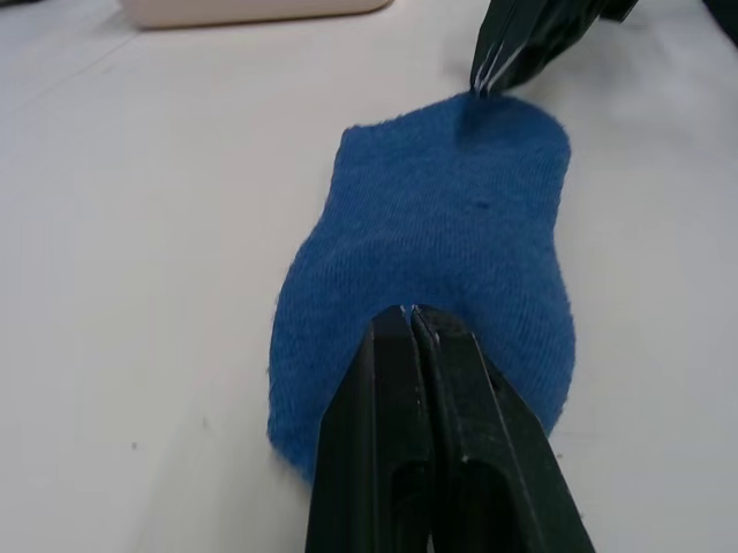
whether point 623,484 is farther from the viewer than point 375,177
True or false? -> false
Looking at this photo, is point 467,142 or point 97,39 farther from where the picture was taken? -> point 97,39
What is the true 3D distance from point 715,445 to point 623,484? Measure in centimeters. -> 2.3 centimetres
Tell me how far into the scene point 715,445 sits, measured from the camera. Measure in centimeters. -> 9.7 centimetres
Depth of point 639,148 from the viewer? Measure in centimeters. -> 17.1 centimetres
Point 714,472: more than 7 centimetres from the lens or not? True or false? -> true
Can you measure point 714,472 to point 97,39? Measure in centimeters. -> 49.5 centimetres
